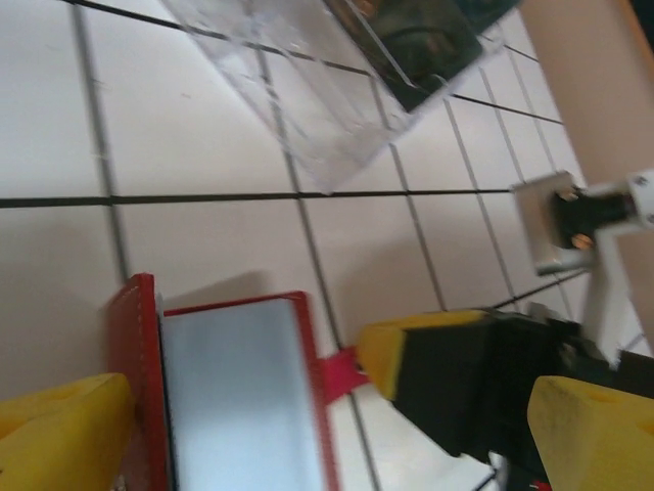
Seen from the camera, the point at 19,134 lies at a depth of 16 centimetres.
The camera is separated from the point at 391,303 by 26 centimetres.
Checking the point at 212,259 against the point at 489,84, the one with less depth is the point at 212,259.
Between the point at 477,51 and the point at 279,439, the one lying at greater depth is the point at 477,51.
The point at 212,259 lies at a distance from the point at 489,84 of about 40 centimetres.
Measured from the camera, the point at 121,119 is 18 centimetres away.
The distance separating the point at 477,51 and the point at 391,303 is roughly 15 centimetres.
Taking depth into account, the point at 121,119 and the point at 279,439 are 16 centimetres apart.
